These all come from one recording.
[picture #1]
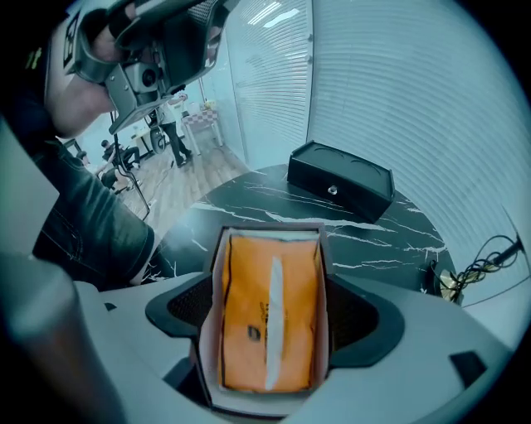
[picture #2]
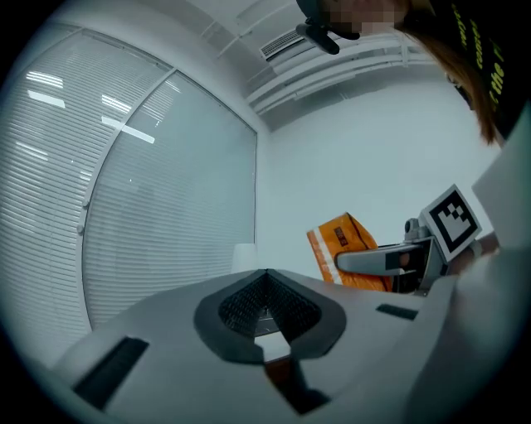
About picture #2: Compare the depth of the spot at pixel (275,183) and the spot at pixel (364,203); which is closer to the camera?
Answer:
the spot at pixel (364,203)
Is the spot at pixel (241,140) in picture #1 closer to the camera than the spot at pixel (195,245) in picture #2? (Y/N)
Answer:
N
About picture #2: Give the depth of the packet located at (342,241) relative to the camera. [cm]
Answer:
17.3 cm
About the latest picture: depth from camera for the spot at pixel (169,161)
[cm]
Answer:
60.2 cm
